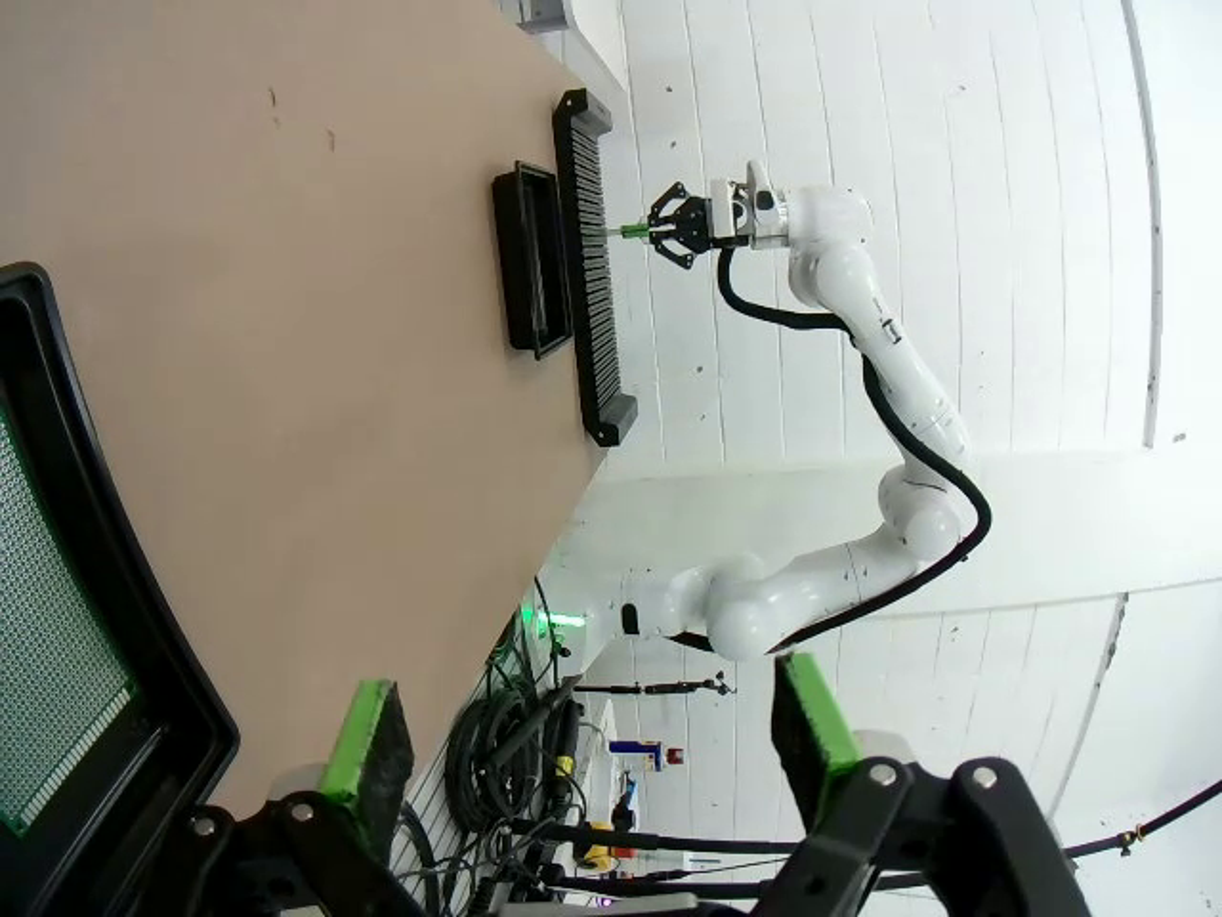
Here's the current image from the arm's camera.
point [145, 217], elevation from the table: 0.0 centimeters.
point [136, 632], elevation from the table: 1.6 centimeters.
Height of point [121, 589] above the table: 2.1 centimeters.
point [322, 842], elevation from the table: 15.7 centimeters.
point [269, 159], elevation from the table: 0.0 centimeters.
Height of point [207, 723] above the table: 2.7 centimeters.
